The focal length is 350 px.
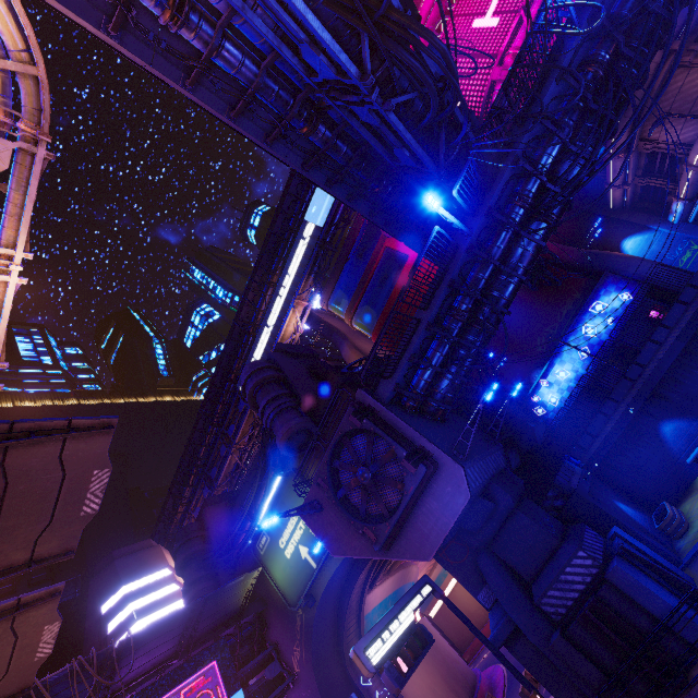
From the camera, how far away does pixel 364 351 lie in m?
53.9

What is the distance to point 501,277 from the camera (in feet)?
49.1

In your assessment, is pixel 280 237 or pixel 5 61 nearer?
pixel 5 61

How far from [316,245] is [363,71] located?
35.6 meters

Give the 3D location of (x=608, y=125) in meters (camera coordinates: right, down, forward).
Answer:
(10.03, -8.63, 13.51)

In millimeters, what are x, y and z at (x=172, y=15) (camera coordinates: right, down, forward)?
(-4495, -8503, 8906)

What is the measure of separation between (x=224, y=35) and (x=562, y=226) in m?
35.5

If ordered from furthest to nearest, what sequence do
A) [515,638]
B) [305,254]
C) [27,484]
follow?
1. [305,254]
2. [515,638]
3. [27,484]

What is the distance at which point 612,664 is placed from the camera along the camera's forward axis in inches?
456

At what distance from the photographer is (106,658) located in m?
16.2

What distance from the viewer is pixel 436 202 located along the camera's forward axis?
39.0ft

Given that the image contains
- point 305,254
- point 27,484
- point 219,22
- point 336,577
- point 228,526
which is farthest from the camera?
point 305,254

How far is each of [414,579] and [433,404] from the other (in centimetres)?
3329

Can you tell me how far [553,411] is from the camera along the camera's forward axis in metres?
28.5

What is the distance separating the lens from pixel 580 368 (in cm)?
2759

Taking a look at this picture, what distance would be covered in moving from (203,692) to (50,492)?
2054cm

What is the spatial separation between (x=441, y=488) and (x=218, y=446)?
50.9 m

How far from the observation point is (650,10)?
12.5m

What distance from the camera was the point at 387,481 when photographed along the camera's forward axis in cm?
1385

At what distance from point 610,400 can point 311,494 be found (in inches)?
735

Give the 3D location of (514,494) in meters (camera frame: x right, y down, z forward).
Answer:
(6.95, 6.13, 14.69)

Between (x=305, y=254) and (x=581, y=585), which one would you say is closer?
(x=581, y=585)

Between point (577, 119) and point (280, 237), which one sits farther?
point (280, 237)
